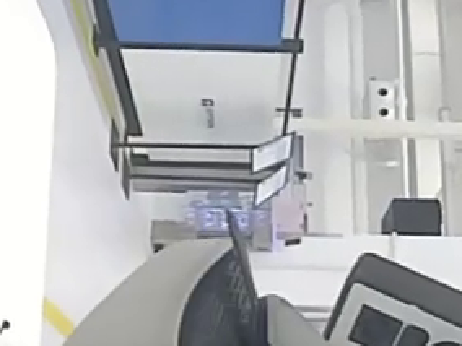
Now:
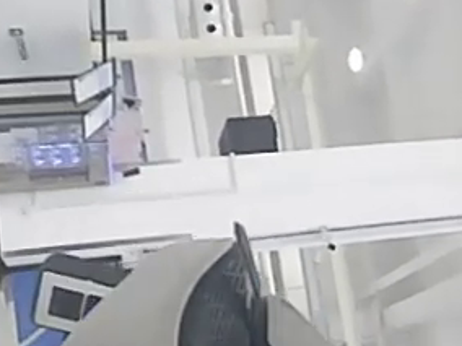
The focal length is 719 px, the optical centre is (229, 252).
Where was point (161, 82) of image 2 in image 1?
[328, 159]
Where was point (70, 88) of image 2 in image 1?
[249, 157]
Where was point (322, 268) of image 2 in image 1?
out of view
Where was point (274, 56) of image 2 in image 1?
[446, 142]
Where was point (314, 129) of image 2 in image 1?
out of view
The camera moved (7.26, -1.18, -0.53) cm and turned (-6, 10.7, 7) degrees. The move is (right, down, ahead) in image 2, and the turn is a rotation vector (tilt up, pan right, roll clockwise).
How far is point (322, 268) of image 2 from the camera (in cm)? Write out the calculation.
In image 1: out of view, so can't triangulate
Estimated depth ≈ 485.6 cm
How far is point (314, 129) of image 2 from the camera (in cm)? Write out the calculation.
In image 1: out of view, so can't triangulate
Estimated depth ≈ 468.8 cm
